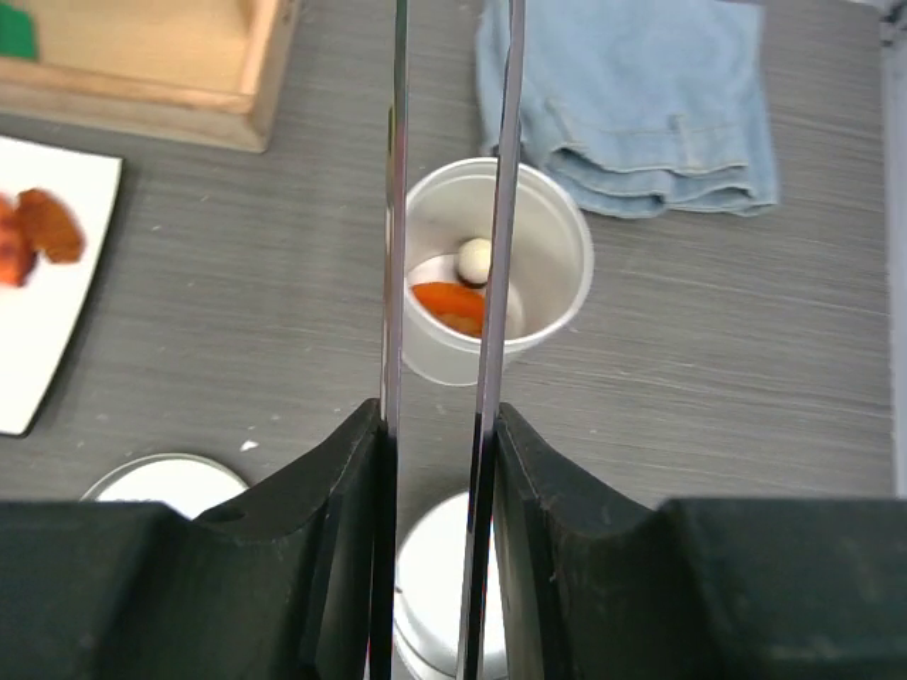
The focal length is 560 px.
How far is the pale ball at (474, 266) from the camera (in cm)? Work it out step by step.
Real size ≈ 3.3 cm
Opposite edges: (474, 240), (474, 285)
Size in the image = 285 − 240 = 45 px
Depth = focal length × real size / size in the image = 560 × 3.3 / 45 = 41.1 cm
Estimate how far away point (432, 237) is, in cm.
39.4
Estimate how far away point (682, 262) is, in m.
0.47
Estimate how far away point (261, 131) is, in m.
0.43
